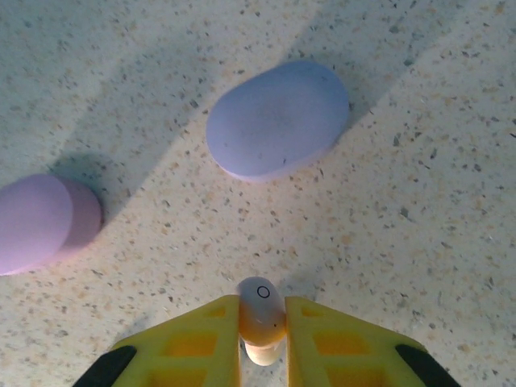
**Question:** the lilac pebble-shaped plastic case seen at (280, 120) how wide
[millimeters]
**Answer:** 58 mm

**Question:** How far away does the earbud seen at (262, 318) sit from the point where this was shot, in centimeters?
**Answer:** The earbud seen at (262, 318) sits about 9.0 cm away.

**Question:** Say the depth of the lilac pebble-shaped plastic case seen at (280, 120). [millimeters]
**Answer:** That's 123 mm.

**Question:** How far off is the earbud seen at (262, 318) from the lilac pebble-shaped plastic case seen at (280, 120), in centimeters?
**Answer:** That's roughly 7.3 cm.

